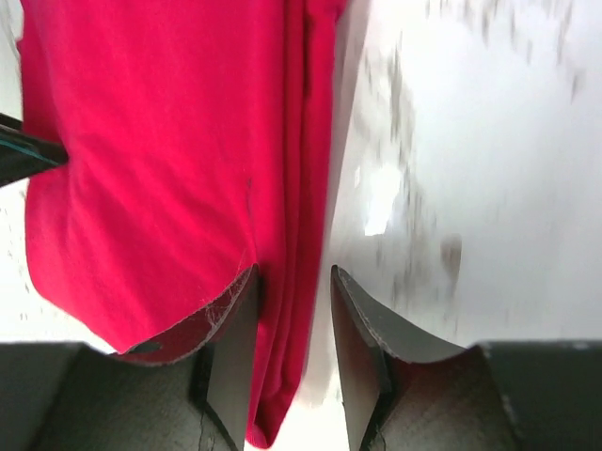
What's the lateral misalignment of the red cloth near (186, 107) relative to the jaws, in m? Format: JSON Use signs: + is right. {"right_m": -0.047}
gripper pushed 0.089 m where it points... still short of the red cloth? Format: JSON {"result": false}
